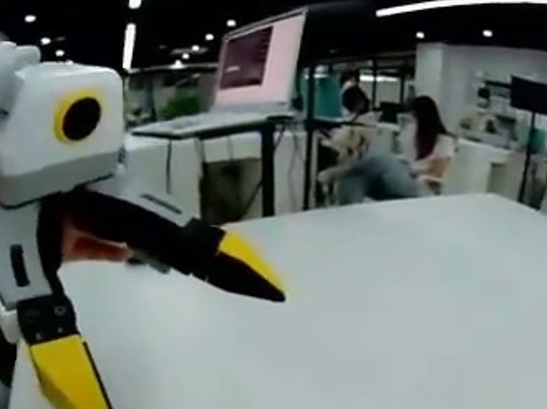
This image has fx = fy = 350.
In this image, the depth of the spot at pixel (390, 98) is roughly 6.04 m.
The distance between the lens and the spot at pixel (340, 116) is 1.81 m.
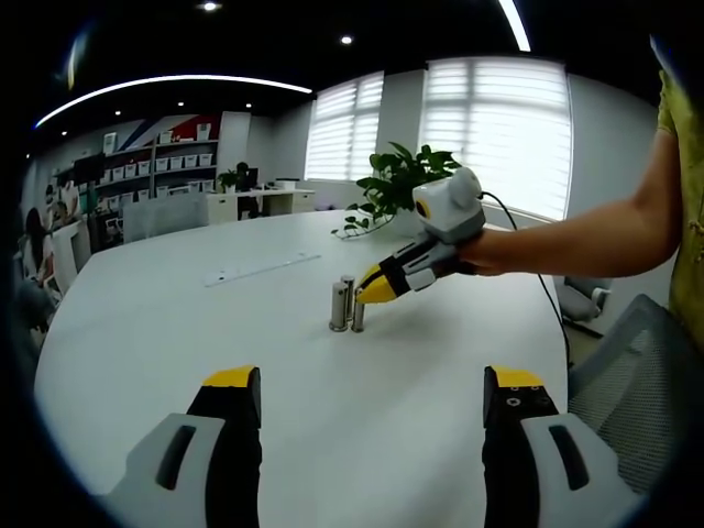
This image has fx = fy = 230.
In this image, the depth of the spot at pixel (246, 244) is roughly 0.61 m.
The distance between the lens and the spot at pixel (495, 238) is 0.24 m.
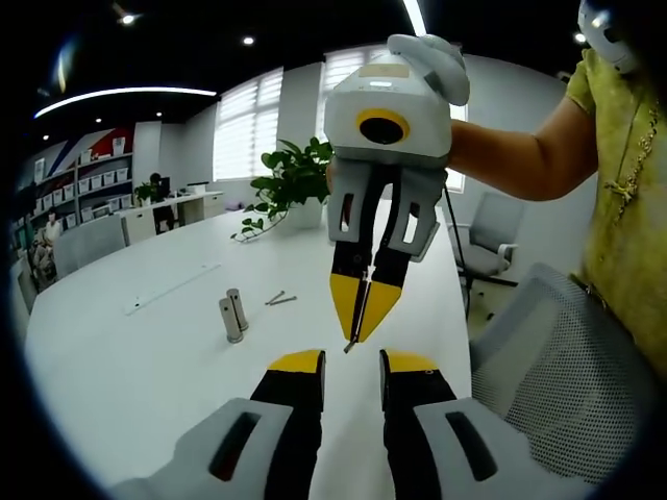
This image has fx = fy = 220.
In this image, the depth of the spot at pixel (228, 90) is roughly 2.74 m.
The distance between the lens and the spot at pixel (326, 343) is 0.29 m.
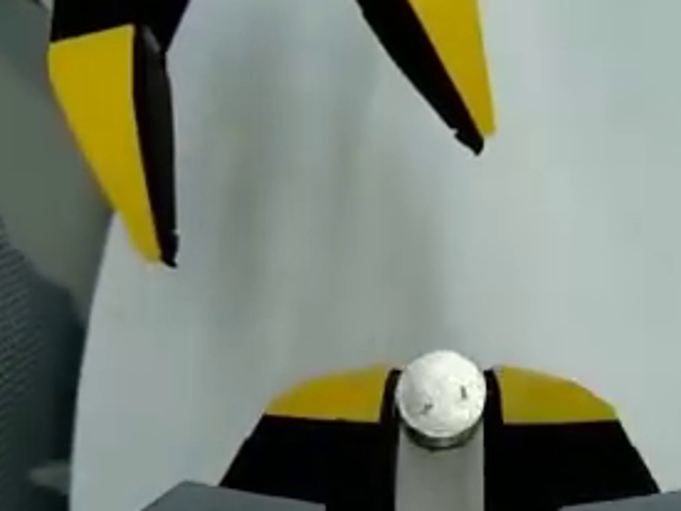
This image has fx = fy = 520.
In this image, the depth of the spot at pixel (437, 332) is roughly 0.18 m.
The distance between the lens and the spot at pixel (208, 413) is 0.19 m.
